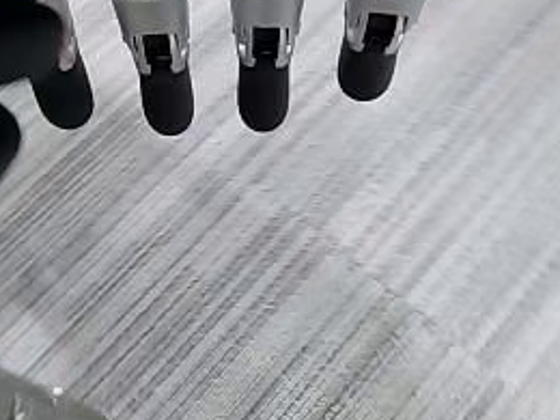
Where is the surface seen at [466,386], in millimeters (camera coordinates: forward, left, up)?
(606, -160, -151)

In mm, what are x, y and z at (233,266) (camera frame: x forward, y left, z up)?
(618, 43, -51)

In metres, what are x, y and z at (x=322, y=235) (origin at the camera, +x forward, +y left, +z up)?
(0.632, -0.038, -0.023)

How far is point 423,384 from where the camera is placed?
1.978ft

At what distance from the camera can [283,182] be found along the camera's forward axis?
643mm

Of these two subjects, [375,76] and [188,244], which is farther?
[188,244]

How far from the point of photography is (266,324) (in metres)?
0.60

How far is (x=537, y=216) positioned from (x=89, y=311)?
1.393 ft

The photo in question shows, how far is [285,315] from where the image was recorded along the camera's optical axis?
60.9 centimetres

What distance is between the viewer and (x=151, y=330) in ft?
1.96

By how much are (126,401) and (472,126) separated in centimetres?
41.8

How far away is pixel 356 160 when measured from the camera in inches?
25.88

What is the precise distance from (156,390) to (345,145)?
0.29 m

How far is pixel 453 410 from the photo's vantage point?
0.60 metres

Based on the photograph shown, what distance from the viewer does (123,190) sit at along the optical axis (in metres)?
0.63

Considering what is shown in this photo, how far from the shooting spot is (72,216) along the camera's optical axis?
61.7 cm

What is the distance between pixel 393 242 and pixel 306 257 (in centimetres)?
8.2

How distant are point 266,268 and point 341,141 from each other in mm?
147

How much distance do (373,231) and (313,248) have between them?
6.0 centimetres
